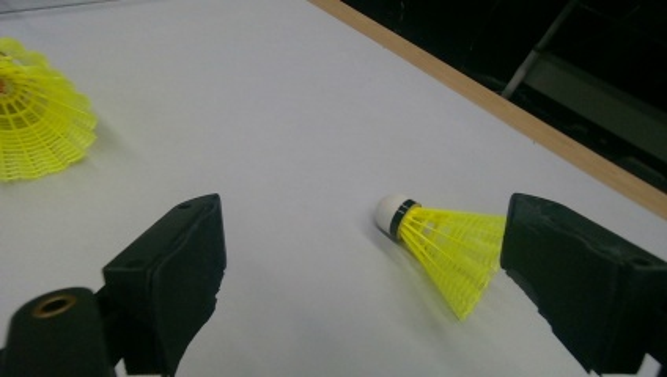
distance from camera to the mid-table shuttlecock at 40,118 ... 0.205m
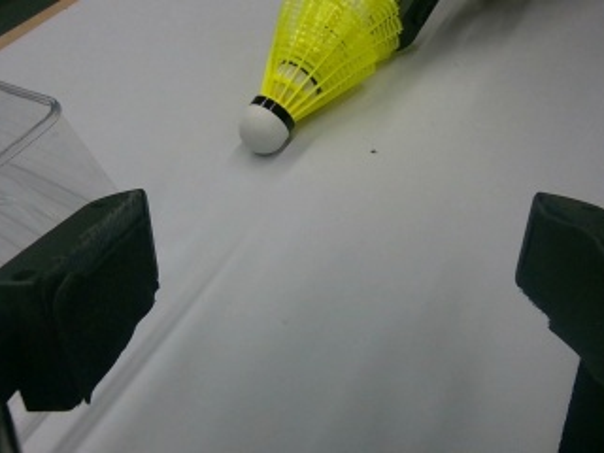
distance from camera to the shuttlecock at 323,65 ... 0.217m
